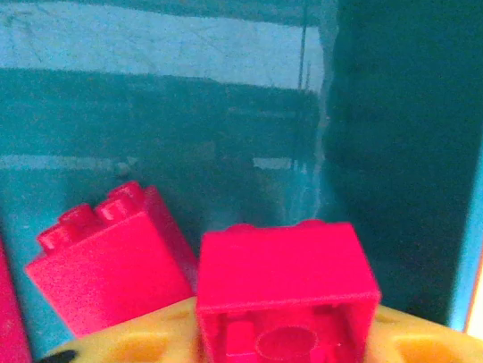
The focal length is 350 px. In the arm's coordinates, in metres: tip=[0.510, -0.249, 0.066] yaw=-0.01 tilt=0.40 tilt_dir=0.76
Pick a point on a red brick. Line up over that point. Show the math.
Red brick: at (286, 279)
Going straight down, the gripper lands at: (282, 316)
Offset right in the picture ~ -0.006 m
Offset up in the picture ~ 0.022 m
Picture right, in the arm's axes = (cos(yaw), sin(yaw)) = (cos(-0.01), sin(-0.01)) = (1.000, -0.010)
Picture up, in the arm's axes = (-sin(yaw), cos(yaw)) = (0.010, 1.000)
Move = offset right * picture right + offset up * picture up = -0.006 * (1.000, -0.010) + 0.022 * (0.010, 1.000) = (-0.006, 0.022) m
Goal = tip + move = (0.510, -0.249) + (-0.006, 0.022) = (0.504, -0.227) m
Distance to move = sqrt((-0.006)**2 + 0.022**2) = 0.023 m
Lined up to begin with (within 0.02 m)? 0.023 >= 0.02, so no
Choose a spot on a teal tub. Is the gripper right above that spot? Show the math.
Teal tub: at (411, 105)
Going straight down, the gripper lands at: (282, 316)
Offset right in the picture ~ 0.034 m
Offset up in the picture ~ 0.055 m
Picture right, in the arm's axes = (cos(yaw), sin(yaw)) = (cos(-0.01), sin(-0.01)) = (1.000, -0.010)
Picture up, in the arm's axes = (-sin(yaw), cos(yaw)) = (0.010, 1.000)
Move = offset right * picture right + offset up * picture up = 0.034 * (1.000, -0.010) + 0.055 * (0.010, 1.000) = (0.035, 0.055) m
Goal = tip + move = (0.510, -0.249) + (0.035, 0.055) = (0.545, -0.194) m
Distance to move = sqrt(0.035**2 + 0.055**2) = 0.065 m
Lined up (within 0.02 m)? 0.065 >= 0.02, so no
